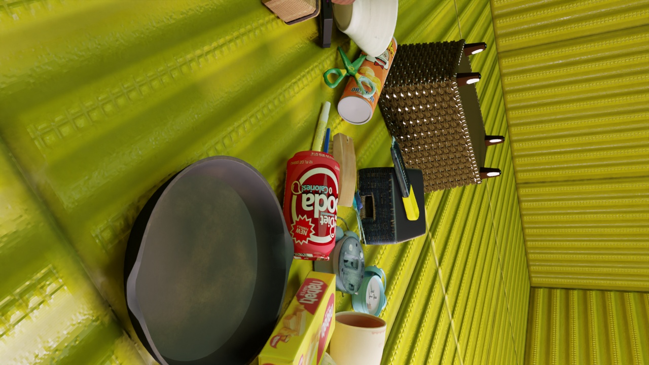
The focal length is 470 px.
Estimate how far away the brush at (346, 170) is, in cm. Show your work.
Opposite edges: (339, 133), (350, 207)
True size parallel to the image plane ≈ 12.2 cm
Apparent size = √((350 − 339)² + (207 − 133)²) = 75 px
Distance = focal length × true size ÷ apparent size = 470 × 12.2 ÷ 75 = 76.5 cm
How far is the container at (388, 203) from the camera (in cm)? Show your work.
Opposite edges: (391, 167), (391, 244)
True size parallel to the image plane ≈ 15.3 cm
Apparent size = 244 − 167 = 77 px
Distance = focal length × true size ÷ apparent size = 470 × 15.3 ÷ 77 = 93.4 cm
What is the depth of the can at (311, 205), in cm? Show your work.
Opposite edges: (314, 150), (306, 259)
True size parallel to the image plane ≈ 15.0 cm
Apparent size = √((314 − 306)² + (259 − 150)²) = 109 px
Distance = focal length × true size ÷ apparent size = 470 × 15.0 ÷ 109 = 64.7 cm
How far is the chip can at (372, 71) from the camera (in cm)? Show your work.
Opposite edges: (393, 37), (358, 125)
True size parallel to the image plane ≈ 17.4 cm
Apparent size = √((393 − 358)² + (125 − 37)²) = 95 px
Distance = focal length × true size ÷ apparent size = 470 × 17.4 ÷ 95 = 86.1 cm
